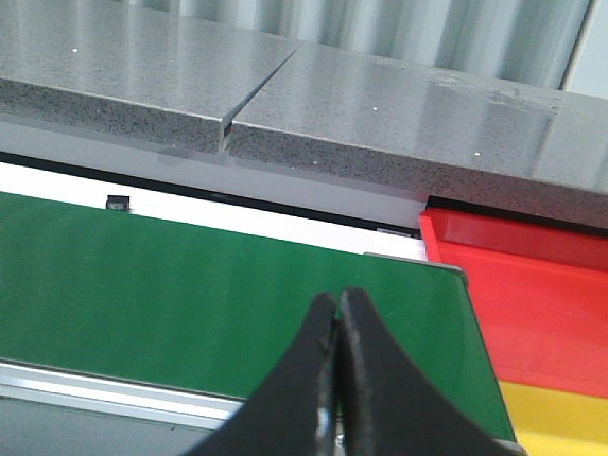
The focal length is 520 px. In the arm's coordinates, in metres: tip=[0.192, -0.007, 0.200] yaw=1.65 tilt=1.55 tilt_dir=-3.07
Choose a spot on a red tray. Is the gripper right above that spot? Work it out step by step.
Red tray: at (576, 310)
Spot straight below the gripper: below the picture
Gap right in the picture ≈ 0.245 m
Gap up in the picture ≈ 0.321 m
Picture right, in the arm's axes = (cos(yaw), sin(yaw)) = (cos(1.65), sin(1.65)) = (-0.079, 0.997)
Picture up, in the arm's axes = (-sin(yaw), cos(yaw)) = (-0.997, -0.079)
Move = gap right * picture right + gap up * picture up = 0.245 * (-0.079, 0.997) + 0.321 * (-0.997, -0.079) = (-0.339, 0.219) m
New position = tip + move = (0.192, -0.007) + (-0.339, 0.219) = (-0.147, 0.212) m
Distance to move = sqrt((-0.339)^2 + 0.219^2) = 0.404 m
Lined up (within 0.02 m)? 0.404 >= 0.02, so no
